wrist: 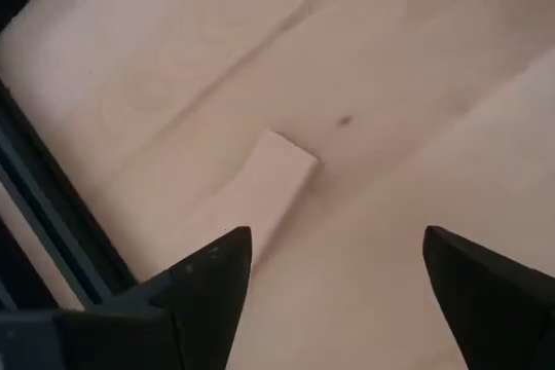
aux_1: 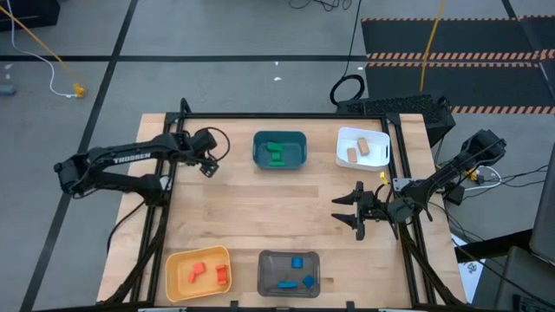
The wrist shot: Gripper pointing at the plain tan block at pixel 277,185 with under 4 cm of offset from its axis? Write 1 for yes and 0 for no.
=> 1
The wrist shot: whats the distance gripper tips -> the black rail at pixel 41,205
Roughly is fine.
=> My estimate: 17 cm.
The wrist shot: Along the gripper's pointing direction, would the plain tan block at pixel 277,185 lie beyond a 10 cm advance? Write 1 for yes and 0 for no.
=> 0
